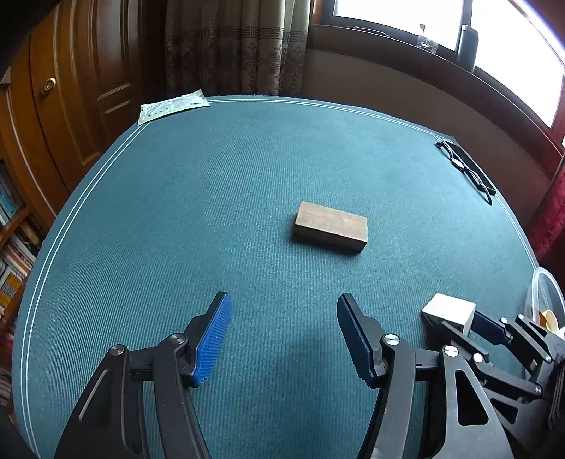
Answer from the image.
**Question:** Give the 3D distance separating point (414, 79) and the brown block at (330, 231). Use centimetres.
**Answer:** Best guess: 70.2cm.

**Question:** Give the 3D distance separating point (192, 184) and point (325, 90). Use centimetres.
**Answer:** Best guess: 73.3cm.

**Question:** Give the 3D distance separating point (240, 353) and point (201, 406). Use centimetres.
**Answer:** Best guess: 4.5cm.

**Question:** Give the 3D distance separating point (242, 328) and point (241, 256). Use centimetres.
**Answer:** Best guess: 5.5cm.

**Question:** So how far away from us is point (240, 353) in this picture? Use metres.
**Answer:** Roughly 0.118m.

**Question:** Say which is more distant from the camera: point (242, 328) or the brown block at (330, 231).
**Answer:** The brown block at (330, 231), it's more distant.

